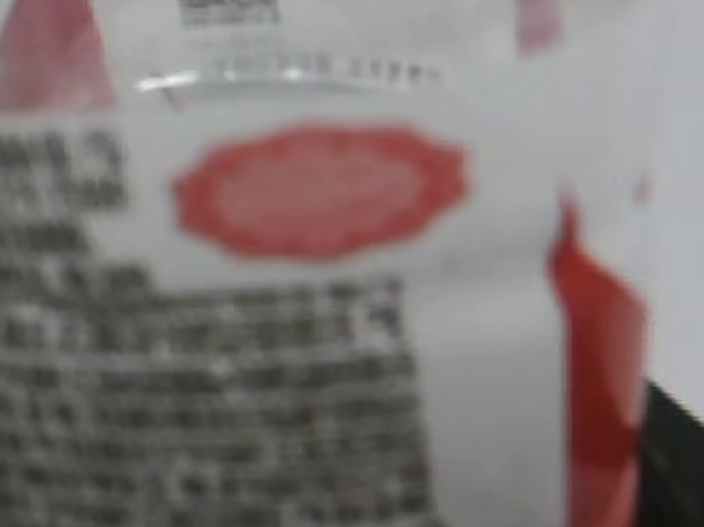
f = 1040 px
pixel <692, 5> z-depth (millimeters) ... 284
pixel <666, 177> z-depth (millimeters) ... 307
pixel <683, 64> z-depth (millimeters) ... 291
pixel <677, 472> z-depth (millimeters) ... 87
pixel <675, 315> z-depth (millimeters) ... 322
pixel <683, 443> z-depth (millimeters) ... 93
